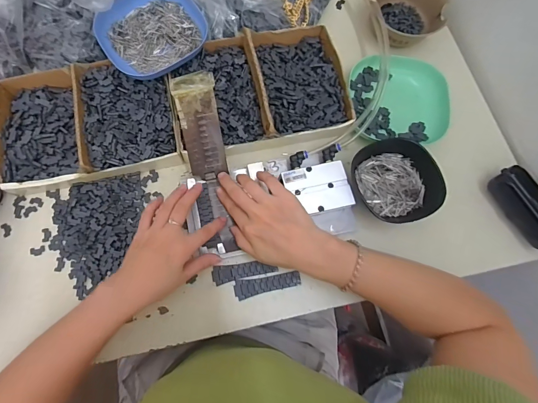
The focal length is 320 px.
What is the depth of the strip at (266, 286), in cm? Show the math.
Edge pixels: (234, 292), (299, 275)
Real size ≈ 8.8 cm
Size in the image = √((299 - 234)² + (292 - 275)²) = 67 px
Distance = focal length × real size / size in the image = 320 × 8.8 / 67 = 42.0 cm
